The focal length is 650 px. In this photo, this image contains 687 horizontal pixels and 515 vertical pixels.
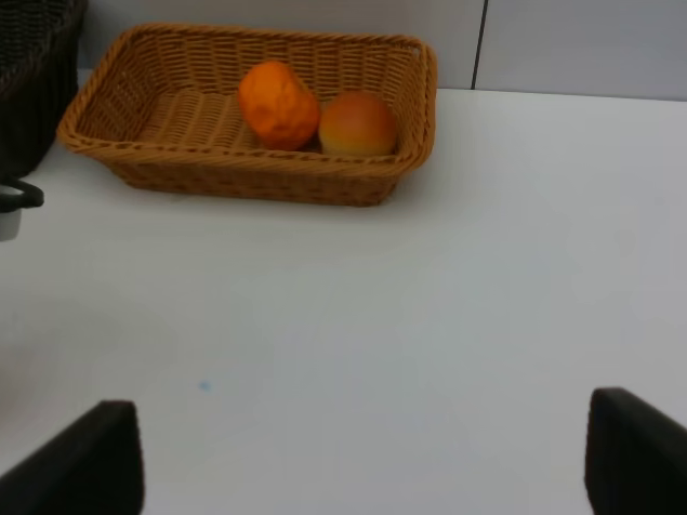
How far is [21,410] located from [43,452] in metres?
0.328

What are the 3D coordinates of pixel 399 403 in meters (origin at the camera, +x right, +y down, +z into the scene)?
(0.033, 0.085, 0.382)

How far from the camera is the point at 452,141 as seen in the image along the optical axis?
0.558 meters

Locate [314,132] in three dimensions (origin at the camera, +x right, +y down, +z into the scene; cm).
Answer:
(-2.4, -10.1, 52.7)

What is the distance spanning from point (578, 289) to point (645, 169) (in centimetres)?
15.2

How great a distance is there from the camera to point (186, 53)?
584mm

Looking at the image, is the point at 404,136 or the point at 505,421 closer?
the point at 505,421

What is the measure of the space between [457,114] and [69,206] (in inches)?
13.19

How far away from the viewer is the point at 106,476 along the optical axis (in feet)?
0.363

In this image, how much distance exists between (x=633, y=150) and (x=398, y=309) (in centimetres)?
26.2

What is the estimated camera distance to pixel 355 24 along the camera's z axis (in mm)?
589

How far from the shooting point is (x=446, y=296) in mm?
437

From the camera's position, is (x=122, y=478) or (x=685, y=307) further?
(x=685, y=307)

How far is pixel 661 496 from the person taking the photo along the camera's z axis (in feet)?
0.325

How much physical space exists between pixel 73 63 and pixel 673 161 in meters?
0.503

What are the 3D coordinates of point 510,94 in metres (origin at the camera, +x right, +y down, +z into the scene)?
(0.154, -0.150, 0.606)

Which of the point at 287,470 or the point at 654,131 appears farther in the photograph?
the point at 654,131

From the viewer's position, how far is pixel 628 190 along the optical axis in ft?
1.669

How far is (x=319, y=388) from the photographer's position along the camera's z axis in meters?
0.389

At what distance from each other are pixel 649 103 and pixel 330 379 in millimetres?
404

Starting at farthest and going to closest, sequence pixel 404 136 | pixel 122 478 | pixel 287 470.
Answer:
pixel 404 136 → pixel 287 470 → pixel 122 478

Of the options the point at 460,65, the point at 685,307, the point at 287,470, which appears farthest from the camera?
the point at 460,65

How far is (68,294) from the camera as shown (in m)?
0.445
